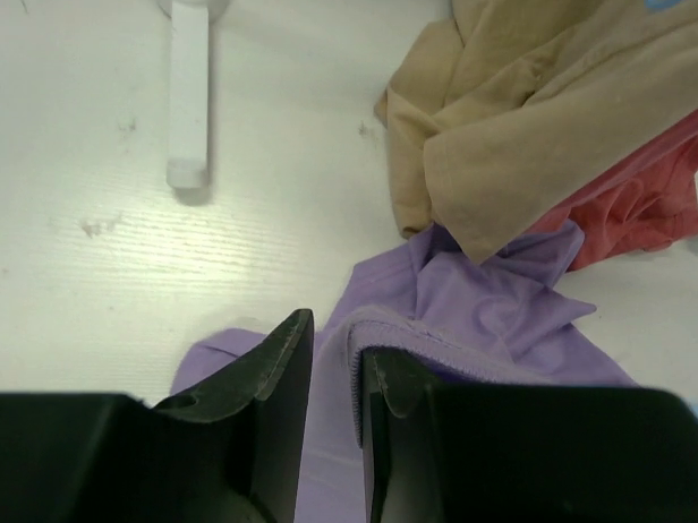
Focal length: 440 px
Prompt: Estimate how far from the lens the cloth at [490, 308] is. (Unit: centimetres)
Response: 34.7 centimetres.

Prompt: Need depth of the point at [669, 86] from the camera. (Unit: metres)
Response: 0.175 metres.

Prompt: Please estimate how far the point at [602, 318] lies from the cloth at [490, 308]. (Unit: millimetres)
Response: 138 millimetres.

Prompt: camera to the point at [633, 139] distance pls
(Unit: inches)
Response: 7.9 inches.

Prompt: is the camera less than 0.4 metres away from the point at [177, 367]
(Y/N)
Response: Y.

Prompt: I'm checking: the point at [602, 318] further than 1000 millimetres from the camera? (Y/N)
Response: N.

